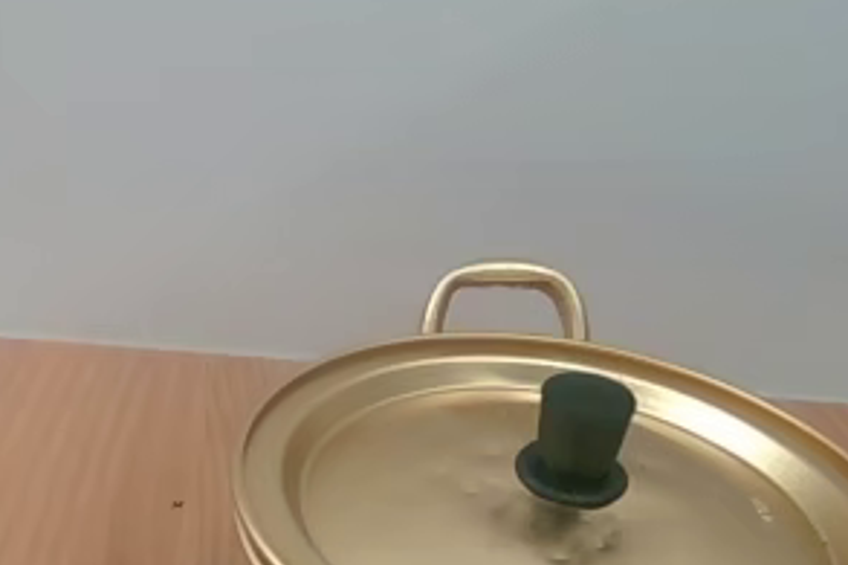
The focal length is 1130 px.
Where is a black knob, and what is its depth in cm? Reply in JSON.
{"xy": [571, 467], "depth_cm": 27.7}
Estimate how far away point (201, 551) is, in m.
0.38
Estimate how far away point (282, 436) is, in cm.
30.0
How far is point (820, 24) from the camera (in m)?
0.42
